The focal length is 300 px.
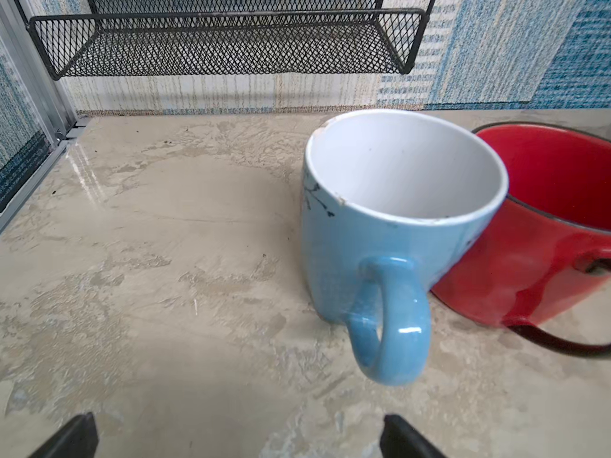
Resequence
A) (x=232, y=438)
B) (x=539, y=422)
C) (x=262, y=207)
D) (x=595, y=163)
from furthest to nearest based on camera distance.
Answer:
1. (x=262, y=207)
2. (x=595, y=163)
3. (x=539, y=422)
4. (x=232, y=438)

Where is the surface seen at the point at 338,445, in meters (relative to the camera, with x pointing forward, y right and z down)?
(0.160, 0.015, 0.101)

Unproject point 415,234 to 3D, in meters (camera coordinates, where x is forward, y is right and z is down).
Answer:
(0.123, 0.038, 0.002)

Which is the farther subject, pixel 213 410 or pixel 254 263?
pixel 254 263

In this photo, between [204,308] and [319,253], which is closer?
[319,253]

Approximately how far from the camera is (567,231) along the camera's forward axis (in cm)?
15.8

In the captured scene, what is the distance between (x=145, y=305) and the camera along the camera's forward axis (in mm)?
191

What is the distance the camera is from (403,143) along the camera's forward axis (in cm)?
18.1

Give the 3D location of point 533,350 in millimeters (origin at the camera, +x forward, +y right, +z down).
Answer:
(214, 129, 67)

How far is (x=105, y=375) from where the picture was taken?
0.518 feet

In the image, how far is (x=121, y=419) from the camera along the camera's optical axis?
0.15 m

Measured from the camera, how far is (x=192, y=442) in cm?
14.7

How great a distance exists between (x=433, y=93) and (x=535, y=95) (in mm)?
128

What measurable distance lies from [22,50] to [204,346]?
40.6cm

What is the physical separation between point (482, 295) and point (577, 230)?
5.8cm

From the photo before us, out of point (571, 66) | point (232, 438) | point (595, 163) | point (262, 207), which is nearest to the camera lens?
point (232, 438)

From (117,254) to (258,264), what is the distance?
11.2cm

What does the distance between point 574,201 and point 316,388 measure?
188 millimetres

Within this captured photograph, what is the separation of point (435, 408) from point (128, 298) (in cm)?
19.6

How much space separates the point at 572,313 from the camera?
0.24 m

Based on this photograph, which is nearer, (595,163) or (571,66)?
(595,163)

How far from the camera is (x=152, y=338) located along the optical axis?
17.8 centimetres

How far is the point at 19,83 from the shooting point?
310 mm
